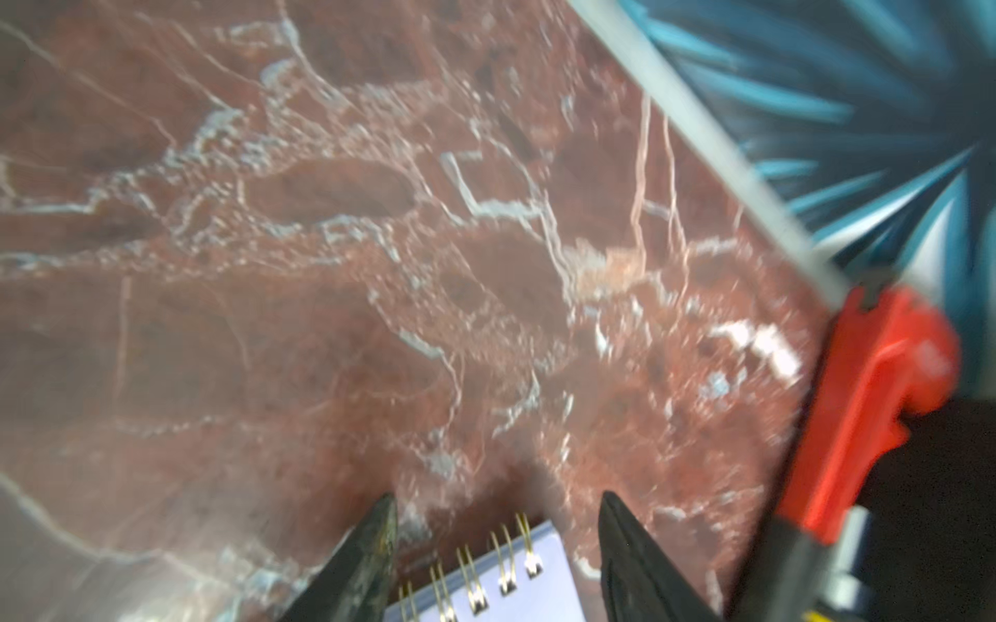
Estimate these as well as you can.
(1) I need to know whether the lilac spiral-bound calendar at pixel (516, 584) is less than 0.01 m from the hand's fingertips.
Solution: No.
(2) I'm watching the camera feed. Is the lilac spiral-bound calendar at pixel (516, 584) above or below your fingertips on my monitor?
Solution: Below.
